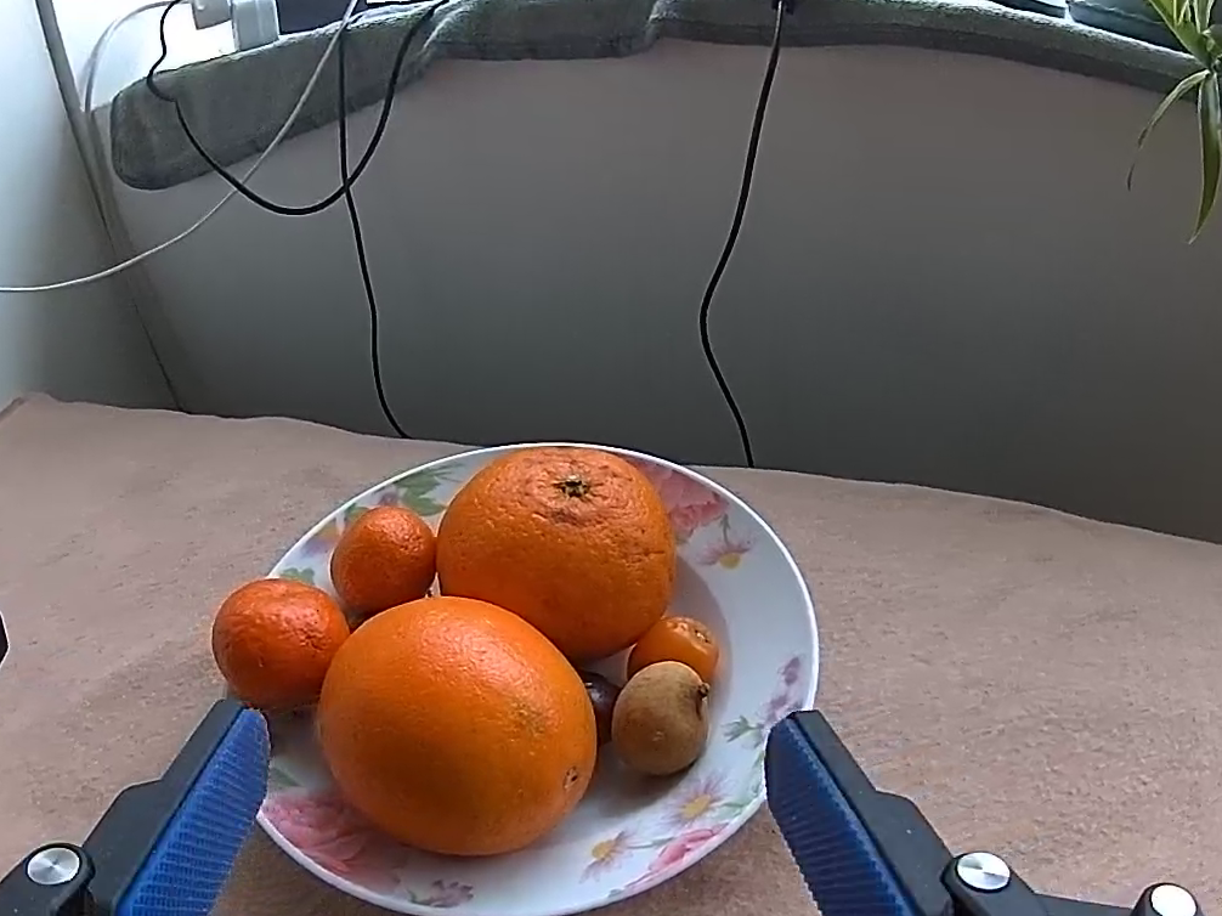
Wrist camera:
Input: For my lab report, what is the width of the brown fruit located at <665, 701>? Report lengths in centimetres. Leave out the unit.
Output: 2.5
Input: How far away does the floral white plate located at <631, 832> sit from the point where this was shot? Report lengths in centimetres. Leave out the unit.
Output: 17.6
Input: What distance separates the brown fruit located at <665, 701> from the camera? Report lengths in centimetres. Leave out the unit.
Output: 18.8
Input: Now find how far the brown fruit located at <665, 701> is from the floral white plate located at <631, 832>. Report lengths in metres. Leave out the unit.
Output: 0.035
